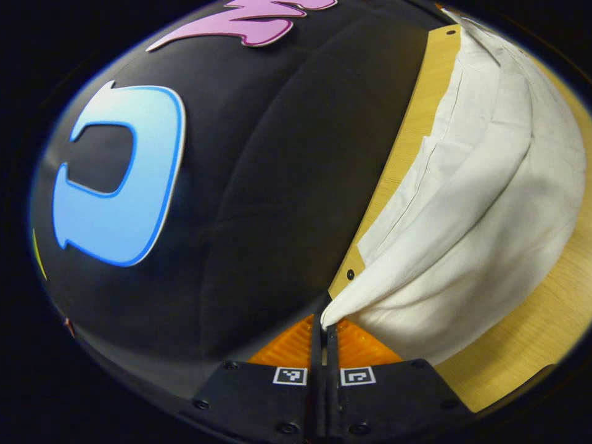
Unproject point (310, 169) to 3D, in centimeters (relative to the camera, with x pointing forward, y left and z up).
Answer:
(27.1, -1.9, 8.5)

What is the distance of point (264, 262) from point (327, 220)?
0.432ft

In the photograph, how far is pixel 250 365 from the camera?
0.07 m

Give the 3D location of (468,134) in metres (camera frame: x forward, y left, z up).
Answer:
(0.170, -0.235, 0.145)

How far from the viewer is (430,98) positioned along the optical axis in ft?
0.81

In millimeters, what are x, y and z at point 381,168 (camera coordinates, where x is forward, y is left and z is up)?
(340, -160, 118)

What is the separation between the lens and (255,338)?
0.38 metres

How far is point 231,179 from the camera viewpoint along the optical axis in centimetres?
23.0

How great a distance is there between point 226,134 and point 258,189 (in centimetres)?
9.1

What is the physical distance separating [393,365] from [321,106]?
0.31m

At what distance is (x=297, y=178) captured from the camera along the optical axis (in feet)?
0.88

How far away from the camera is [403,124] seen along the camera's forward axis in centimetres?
31.7

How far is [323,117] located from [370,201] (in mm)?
208

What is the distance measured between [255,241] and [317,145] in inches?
7.04

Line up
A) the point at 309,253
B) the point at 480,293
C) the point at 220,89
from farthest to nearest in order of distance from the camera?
the point at 309,253
the point at 220,89
the point at 480,293

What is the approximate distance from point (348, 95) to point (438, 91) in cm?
20.3

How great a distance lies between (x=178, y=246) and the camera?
23.8cm

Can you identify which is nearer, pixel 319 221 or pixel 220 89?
pixel 220 89

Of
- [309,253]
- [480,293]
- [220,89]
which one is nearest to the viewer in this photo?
[480,293]

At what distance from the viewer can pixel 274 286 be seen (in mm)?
340

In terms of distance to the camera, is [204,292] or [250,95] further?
[204,292]

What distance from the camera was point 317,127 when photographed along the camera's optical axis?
0.25m

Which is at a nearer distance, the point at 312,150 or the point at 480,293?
the point at 480,293
